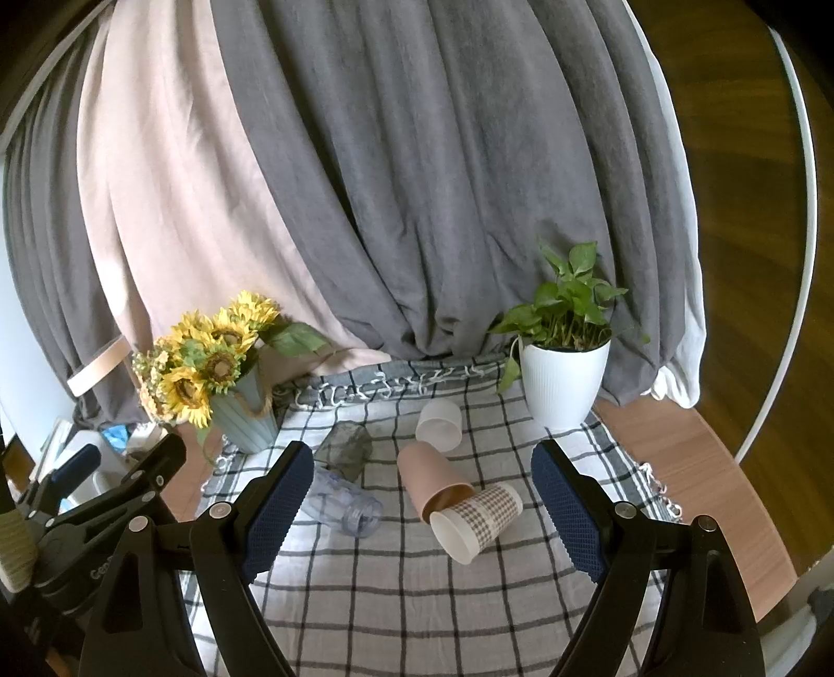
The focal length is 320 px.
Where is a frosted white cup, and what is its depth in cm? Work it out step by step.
Location: (438, 424)
Edge pixels: (417, 425), (461, 425)
Apparent size = 461 - 417 = 44 px
Physical size ≈ 7.3 cm
Depth = focal length * physical size / apparent size = 320 * 7.3 / 44 = 53.1 cm
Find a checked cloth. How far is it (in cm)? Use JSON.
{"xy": [380, 605], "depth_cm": 28.0}
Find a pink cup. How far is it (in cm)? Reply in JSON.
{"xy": [432, 483], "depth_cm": 35.2}
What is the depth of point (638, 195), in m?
0.318
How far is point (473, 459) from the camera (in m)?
0.454
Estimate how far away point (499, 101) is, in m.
0.354
